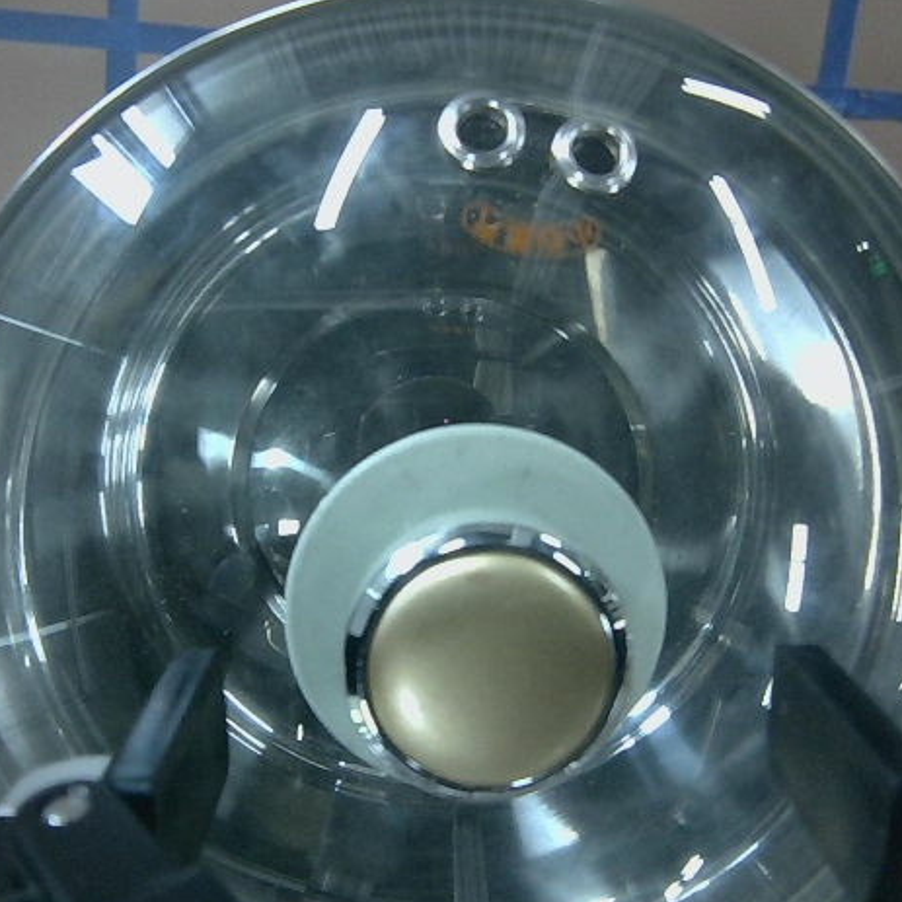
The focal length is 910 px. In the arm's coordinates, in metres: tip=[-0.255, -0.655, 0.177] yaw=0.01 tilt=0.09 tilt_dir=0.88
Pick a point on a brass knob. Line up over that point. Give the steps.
Brass knob: at (488, 671)
Where the gripper would land: (494, 674)
Error right in the image ≈ -0.003 m
Error up in the image ≈ 0.008 m
Image right, in the arm's axes = (cos(yaw), sin(yaw)) = (cos(0.01), sin(0.01)) = (1.000, 0.010)
Image up, in the arm's axes = (-sin(yaw), cos(yaw)) = (-0.010, 1.000)
Move = error right · image right + error up · image up = -0.003 · (1.000, 0.010) + 0.008 · (-0.010, 1.000) = (-0.003, 0.008) m
Goal = tip + move = (-0.255, -0.655) + (-0.003, 0.008) = (-0.258, -0.647) m
Distance to move = √((-0.003)² + 0.008²) = 0.009 m
Already lined up (within 0.02 m)? 0.009 < 0.02, so yes
